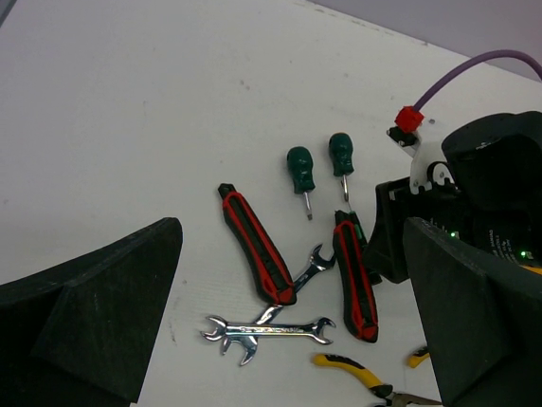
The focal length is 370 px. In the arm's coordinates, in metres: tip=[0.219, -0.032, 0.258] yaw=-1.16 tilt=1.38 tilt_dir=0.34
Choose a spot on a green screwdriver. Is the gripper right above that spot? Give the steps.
Green screwdriver: pixel (339, 143)
Spot straight below the gripper: (210, 318)
Gap right in the picture ~ 0.146 m
Gap up in the picture ~ 0.230 m
Picture right, in the arm's axes = (cos(yaw), sin(yaw)) = (cos(-1.16), sin(-1.16)) = (0.399, -0.917)
Picture up, in the arm's axes = (-sin(yaw), cos(yaw)) = (0.917, 0.399)
Move = gap right * picture right + gap up * picture up = 0.146 * (0.399, -0.917) + 0.230 * (0.917, 0.399) = (0.269, -0.042) m
Target = tip + move = (0.219, -0.032) + (0.269, -0.042) = (0.488, -0.074) m
Distance to move = sqrt(0.269**2 + (-0.042)**2) = 0.272 m
Lined up (within 0.02 m)? 0.272 >= 0.02, so no
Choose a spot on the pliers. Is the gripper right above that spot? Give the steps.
Pliers: pixel (382, 390)
Spot straight below the gripper: (210, 318)
Gap right in the picture ~ 0.189 m
Gap up in the picture ~ -0.068 m
Picture right, in the arm's axes = (cos(yaw), sin(yaw)) = (cos(-1.16), sin(-1.16)) = (0.399, -0.917)
Picture up, in the arm's axes = (-sin(yaw), cos(yaw)) = (0.917, 0.399)
Move = gap right * picture right + gap up * picture up = 0.189 * (0.399, -0.917) + (-0.068) * (0.917, 0.399) = (0.013, -0.200) m
Target = tip + move = (0.219, -0.032) + (0.013, -0.200) = (0.232, -0.232) m
Distance to move = sqrt(0.013**2 + (-0.200)**2) = 0.200 m
Lined up (within 0.02 m)? 0.200 >= 0.02, so no
